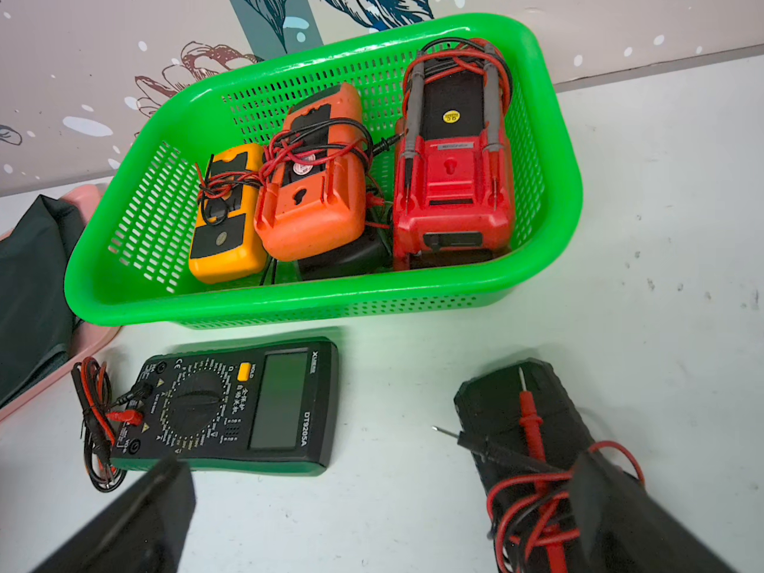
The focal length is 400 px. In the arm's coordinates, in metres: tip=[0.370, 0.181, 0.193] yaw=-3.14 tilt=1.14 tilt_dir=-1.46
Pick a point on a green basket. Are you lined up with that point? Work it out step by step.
Green basket: at (130, 283)
Spot straight below the gripper: (452, 540)
Error right in the image ≈ -0.252 m
Error up in the image ≈ 0.167 m
Image right, in the arm's axes = (cos(yaw), sin(yaw)) = (cos(-3.14), sin(-3.14)) = (-1.000, -0.002)
Image up, in the arm's axes = (-sin(yaw), cos(yaw)) = (0.002, -1.000)
Move = error right × image right + error up × image up = -0.252 × (-1.000, -0.002) + 0.167 × (0.002, -1.000) = (0.252, -0.166) m
New position = tip + move = (0.370, 0.181) + (0.252, -0.166) = (0.622, 0.015) m
Distance to move = √(0.252² + (-0.166)²) = 0.302 m
Lined up (within 0.02 m)? 0.302 ≥ 0.02, so no
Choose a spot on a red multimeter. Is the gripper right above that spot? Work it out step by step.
Red multimeter: at (453, 202)
Spot straight below the gripper: (452, 540)
Error right in the image ≈ 0.026 m
Error up in the image ≈ 0.162 m
Image right, in the arm's axes = (cos(yaw), sin(yaw)) = (cos(-3.14), sin(-3.14)) = (-1.000, -0.002)
Image up, in the arm's axes = (-sin(yaw), cos(yaw)) = (0.002, -1.000)
Move = error right × image right + error up × image up = 0.026 × (-1.000, -0.002) + 0.162 × (0.002, -1.000) = (-0.026, -0.162) m
New position = tip + move = (0.370, 0.181) + (-0.026, -0.162) = (0.344, 0.019) m
Distance to move = √((-0.026)² + (-0.162)²) = 0.164 m
Lined up (within 0.02 m)? 0.164 ≥ 0.02, so no
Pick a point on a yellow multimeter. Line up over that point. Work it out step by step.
Yellow multimeter: at (229, 254)
Spot straight below the gripper: (452, 540)
Error right in the image ≈ -0.174 m
Error up in the image ≈ 0.195 m
Image right, in the arm's axes = (cos(yaw), sin(yaw)) = (cos(-3.14), sin(-3.14)) = (-1.000, -0.002)
Image up, in the arm's axes = (-sin(yaw), cos(yaw)) = (0.002, -1.000)
Move = error right × image right + error up × image up = -0.174 × (-1.000, -0.002) + 0.195 × (0.002, -1.000) = (0.174, -0.195) m
New position = tip + move = (0.370, 0.181) + (0.174, -0.195) = (0.544, -0.014) m
Distance to move = √(0.174² + (-0.195)²) = 0.261 m
Lined up before moving (within 0.02 m)? 0.261 ≥ 0.02, so no
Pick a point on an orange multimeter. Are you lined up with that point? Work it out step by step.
Orange multimeter: at (311, 202)
Spot straight below the gripper: (452, 540)
Error right in the image ≈ -0.072 m
Error up in the image ≈ 0.181 m
Image right, in the arm's axes = (cos(yaw), sin(yaw)) = (cos(-3.14), sin(-3.14)) = (-1.000, -0.002)
Image up, in the arm's axes = (-sin(yaw), cos(yaw)) = (0.002, -1.000)
Move = error right × image right + error up × image up = -0.072 × (-1.000, -0.002) + 0.181 × (0.002, -1.000) = (0.072, -0.181) m
New position = tip + move = (0.370, 0.181) + (0.072, -0.181) = (0.442, 0.000) m
Distance to move = √(0.072² + (-0.181)²) = 0.195 m
Lined up (within 0.02 m)? 0.195 ≥ 0.02, so no
